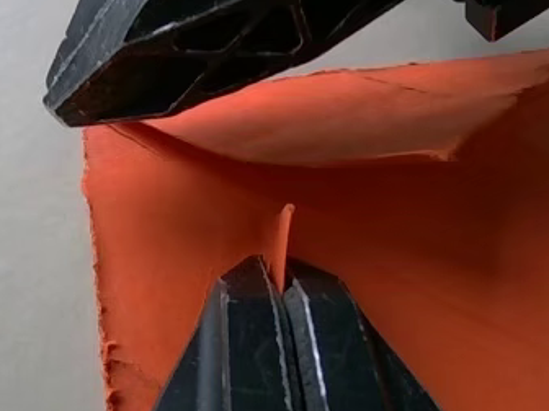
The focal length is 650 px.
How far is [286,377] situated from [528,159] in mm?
74

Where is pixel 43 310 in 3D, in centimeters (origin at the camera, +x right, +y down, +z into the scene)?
(-3.7, 1.7, 9.9)

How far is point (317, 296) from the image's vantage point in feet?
0.256

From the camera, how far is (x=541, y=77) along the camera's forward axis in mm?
130

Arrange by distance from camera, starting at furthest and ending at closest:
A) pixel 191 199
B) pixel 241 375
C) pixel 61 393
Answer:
1. pixel 191 199
2. pixel 61 393
3. pixel 241 375

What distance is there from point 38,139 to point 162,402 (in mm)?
71

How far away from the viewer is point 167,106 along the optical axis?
100 millimetres

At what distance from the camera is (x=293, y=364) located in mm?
68

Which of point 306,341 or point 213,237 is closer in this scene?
point 306,341

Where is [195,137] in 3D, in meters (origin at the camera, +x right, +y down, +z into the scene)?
(-0.015, -0.012, 0.120)

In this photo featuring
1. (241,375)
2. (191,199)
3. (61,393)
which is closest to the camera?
(241,375)

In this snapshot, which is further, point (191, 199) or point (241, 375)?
point (191, 199)

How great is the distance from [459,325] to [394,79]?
5.7 centimetres

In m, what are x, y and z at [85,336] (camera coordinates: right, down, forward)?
(-0.029, 0.020, 0.097)

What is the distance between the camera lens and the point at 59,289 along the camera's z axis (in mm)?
102

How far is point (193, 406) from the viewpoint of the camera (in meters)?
0.064

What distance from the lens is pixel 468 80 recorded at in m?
0.133

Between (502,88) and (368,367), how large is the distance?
8.0cm

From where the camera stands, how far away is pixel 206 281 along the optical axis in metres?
0.102

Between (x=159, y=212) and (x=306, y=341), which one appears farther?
(x=159, y=212)

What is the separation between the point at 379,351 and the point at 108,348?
4.3 centimetres

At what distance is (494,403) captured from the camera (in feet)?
0.301
